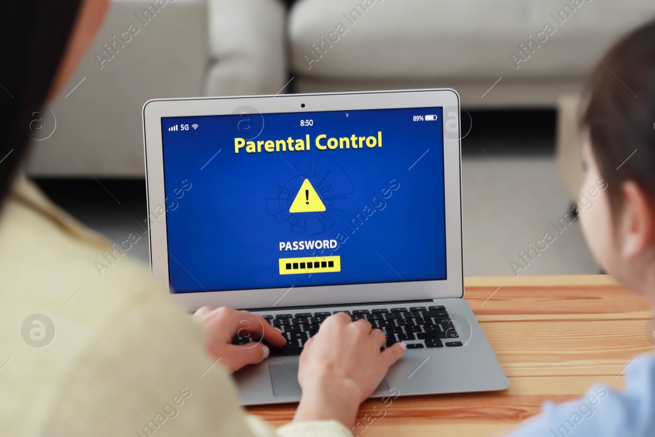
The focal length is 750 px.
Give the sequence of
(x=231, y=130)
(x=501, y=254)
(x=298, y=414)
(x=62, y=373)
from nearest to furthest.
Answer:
(x=62, y=373) < (x=298, y=414) < (x=231, y=130) < (x=501, y=254)

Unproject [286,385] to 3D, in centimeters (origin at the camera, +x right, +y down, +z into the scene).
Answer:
(-4, 18, 79)

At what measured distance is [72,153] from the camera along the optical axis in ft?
8.33

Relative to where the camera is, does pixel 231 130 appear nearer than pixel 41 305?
No

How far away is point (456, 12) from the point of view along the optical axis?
296cm

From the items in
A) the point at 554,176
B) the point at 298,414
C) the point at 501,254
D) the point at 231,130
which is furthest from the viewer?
the point at 554,176

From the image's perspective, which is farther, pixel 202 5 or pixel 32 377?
pixel 202 5

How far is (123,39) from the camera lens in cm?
237

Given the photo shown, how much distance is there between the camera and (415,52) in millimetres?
2952

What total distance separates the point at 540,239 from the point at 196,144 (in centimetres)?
176

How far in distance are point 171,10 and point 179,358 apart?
211 cm

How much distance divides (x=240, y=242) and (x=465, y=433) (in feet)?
1.29

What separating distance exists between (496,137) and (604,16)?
2.34ft

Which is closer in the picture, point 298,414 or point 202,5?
point 298,414

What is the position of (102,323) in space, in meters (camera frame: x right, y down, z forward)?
(-0.12, 0.05, 0.39)

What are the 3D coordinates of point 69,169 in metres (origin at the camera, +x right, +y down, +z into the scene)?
(-0.87, -0.17, 2.57)

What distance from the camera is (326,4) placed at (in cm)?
303

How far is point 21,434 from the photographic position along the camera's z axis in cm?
38

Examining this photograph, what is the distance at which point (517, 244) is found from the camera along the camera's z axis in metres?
2.44

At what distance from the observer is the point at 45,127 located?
223cm

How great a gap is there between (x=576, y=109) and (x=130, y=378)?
0.41m

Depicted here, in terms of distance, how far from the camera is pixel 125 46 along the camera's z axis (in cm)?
239

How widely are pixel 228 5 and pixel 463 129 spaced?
1.20m
